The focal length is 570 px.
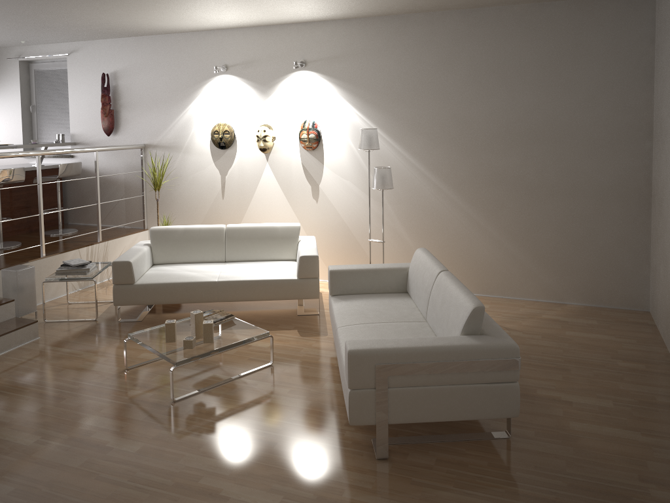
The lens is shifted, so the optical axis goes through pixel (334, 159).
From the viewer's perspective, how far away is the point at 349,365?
2.90 m

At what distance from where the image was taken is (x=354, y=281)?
14.7 feet

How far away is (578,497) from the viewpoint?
2623 mm

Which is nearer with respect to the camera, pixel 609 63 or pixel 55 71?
pixel 609 63

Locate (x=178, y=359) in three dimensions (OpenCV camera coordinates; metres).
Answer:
(-0.99, 1.26, 3.62)

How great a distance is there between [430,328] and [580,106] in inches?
107

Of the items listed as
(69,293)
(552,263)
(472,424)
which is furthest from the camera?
(69,293)

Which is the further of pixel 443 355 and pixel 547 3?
pixel 547 3

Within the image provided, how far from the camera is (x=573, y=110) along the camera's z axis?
17.2 feet

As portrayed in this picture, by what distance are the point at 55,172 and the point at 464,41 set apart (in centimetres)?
531

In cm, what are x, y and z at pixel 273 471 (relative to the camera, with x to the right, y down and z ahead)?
(-31, 155, 285)

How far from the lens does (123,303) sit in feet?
16.1

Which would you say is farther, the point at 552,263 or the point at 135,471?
the point at 552,263

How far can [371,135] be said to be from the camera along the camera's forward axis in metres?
5.33

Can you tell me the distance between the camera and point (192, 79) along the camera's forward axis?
6.70 meters

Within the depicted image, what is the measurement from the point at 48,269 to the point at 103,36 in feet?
9.31

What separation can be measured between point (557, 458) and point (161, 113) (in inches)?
217

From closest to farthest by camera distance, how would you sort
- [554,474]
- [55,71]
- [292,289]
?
[554,474] → [292,289] → [55,71]

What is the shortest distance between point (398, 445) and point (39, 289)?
4.10m

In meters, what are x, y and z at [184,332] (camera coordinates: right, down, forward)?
(-1.08, 1.23, 4.09)

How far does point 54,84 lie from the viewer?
7.65 metres

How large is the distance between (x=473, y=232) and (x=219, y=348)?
287cm

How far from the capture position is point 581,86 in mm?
5207
